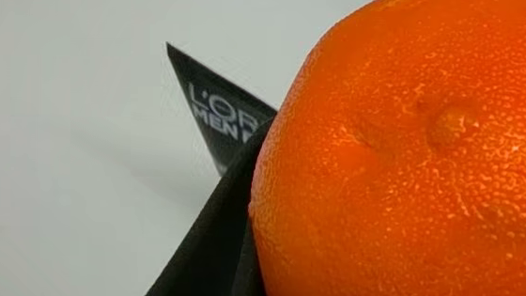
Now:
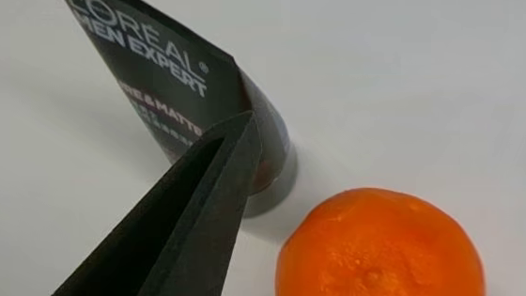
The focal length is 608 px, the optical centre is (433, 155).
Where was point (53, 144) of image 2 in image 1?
[116, 214]
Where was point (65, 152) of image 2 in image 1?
[128, 223]
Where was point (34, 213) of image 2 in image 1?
[98, 283]
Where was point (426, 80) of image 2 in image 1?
hidden
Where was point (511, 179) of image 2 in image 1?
out of view
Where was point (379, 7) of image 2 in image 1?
hidden
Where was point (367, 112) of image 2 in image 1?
hidden
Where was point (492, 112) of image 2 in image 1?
out of view
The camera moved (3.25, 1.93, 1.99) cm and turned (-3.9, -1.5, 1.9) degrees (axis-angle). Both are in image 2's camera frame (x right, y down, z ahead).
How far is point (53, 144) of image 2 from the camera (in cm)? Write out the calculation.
Match in image 1: (116, 214)
Lens distortion: small
Corrected for the turn = (116, 214) rotated by (3.9, 1.5, -1.9) degrees = (139, 182)
Shift in x = 139 − 53 = 86 px
Pixels from centre = 139 − 433 = -294 px
Depth = (focal length × move right − pixels from centre × move ahead) / shift = (608 × 3.25 − (-294) × 1.99) / 86 = (1976 − (-585.06)) / 86 = 2561.06 / 86 = 29.8 cm
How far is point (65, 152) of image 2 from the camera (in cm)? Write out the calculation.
Match in image 1: (128, 223)
Lens distortion: small
Corrected for the turn = (128, 223) rotated by (3.9, 1.5, -1.9) degrees = (151, 190)
Shift in x = 151 − 65 = 86 px
Pixels from centre = 151 − 433 = -282 px
Depth = (focal length × move right − pixels from centre × move ahead) / shift = (608 × 3.25 − (-282) × 1.99) / 86 = (1976 − (-561.18)) / 86 = 2537.18 / 86 = 29.5 cm
